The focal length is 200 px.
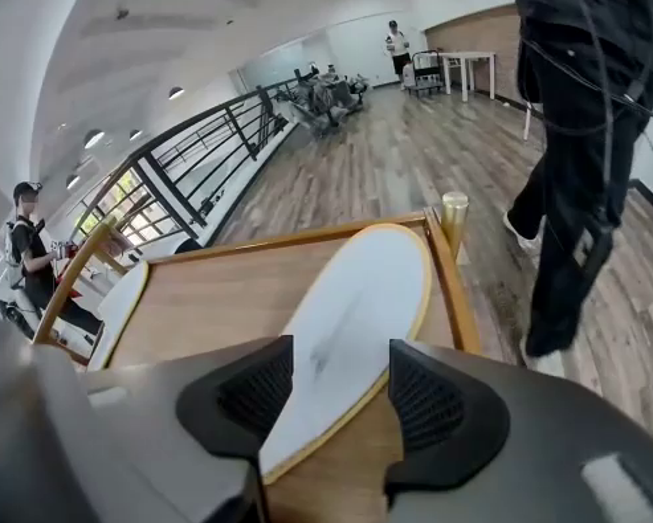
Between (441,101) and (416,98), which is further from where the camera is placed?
(416,98)

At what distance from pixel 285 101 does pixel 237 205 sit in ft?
4.975

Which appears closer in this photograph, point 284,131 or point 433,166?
point 433,166

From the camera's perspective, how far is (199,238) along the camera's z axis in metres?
1.696

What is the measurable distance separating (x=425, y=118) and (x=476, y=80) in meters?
1.809

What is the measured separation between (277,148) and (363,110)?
1745 millimetres

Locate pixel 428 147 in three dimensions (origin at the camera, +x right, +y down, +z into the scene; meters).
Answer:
(0.935, -1.041, 1.522)

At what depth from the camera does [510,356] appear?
0.529 meters

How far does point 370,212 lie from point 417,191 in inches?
14.54

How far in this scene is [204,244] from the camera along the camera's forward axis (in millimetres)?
1649

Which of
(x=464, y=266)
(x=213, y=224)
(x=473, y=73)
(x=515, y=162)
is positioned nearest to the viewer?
(x=464, y=266)

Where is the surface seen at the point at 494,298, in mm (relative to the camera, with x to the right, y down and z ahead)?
(692, 172, 670)

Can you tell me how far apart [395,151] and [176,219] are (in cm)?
207.3

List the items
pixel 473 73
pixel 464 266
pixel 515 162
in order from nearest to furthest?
pixel 464 266 → pixel 515 162 → pixel 473 73

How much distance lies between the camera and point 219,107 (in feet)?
6.162

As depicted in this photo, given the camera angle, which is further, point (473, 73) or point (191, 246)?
point (473, 73)

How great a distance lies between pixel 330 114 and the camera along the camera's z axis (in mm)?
2285

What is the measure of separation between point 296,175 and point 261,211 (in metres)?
0.591

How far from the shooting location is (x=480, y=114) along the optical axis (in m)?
1.665

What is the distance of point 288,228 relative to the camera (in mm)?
1456

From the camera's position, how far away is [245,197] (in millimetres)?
2119

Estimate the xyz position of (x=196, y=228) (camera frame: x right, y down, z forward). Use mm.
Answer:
(-1278, -300, 1776)

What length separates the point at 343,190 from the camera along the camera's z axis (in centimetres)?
152.7
